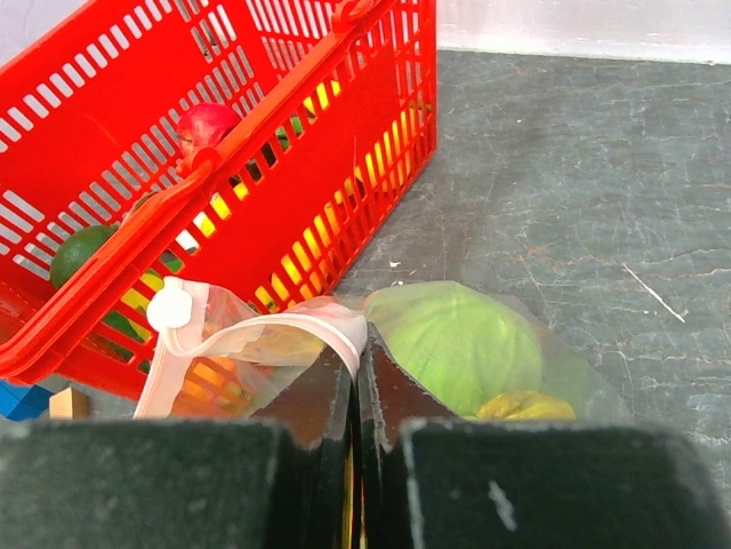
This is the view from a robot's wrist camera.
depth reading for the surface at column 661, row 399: 371 millimetres
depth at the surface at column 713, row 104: 513 millimetres
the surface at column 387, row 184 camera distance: 494 millimetres
